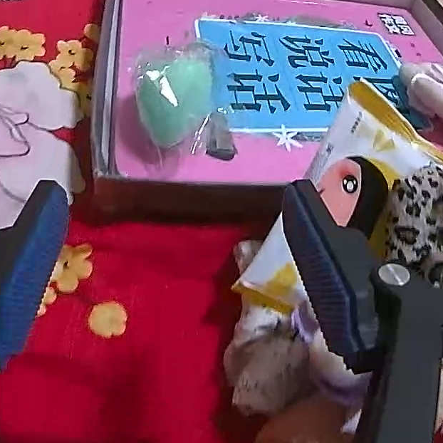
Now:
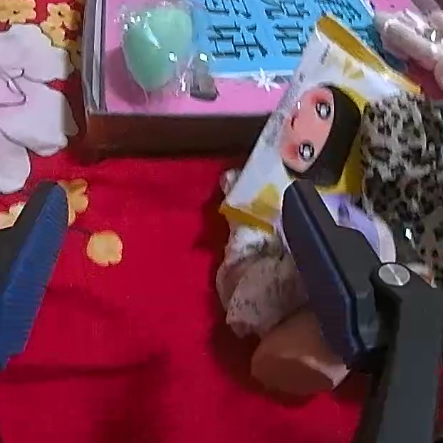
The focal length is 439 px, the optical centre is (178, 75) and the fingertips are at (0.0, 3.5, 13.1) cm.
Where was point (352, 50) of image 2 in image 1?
[383, 118]
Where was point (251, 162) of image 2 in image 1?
[270, 239]
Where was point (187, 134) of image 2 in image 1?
[202, 200]
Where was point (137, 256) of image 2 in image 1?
[141, 329]
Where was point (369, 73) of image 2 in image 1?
[400, 142]
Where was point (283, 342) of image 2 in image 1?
[288, 427]
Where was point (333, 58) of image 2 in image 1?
[364, 127]
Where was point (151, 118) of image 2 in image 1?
[164, 184]
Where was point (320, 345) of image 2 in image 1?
[325, 430]
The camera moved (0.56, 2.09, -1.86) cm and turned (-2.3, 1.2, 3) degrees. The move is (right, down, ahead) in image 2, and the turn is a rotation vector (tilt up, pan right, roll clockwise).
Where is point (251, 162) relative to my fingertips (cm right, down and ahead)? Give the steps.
In image 1: (270, 239)
Lens distortion: too large to triangulate
Depth by eye ≈ 19.6 cm
Right of the camera = (x − centre x) × depth / focal length = (251 − 178) × 19.6 / 439 = 3.3 cm
Down from the camera = (y − centre y) × depth / focal length = (162 − 75) × 19.6 / 439 = 3.9 cm
From the fingertips = (right, down, depth) − fingertips = (3.3, 3.9, 19.6) − (0.0, 3.5, 13.1) = (3.3, 0.4, 6.5) cm
Would closing now pinch that exact spot? no
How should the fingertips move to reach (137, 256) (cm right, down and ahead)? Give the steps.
In image 1: (141, 329)
Lens distortion: too large to triangulate
Depth by eye ≈ 19.1 cm
Right of the camera ≈ -1.9 cm
Down from the camera ≈ 8.4 cm
From the fingertips = (right, down, depth) − fingertips = (-1.9, 8.4, 19.1) − (0.0, 3.5, 13.1) = (-1.9, 4.9, 6.0) cm
Would closing now pinch that exact spot? no
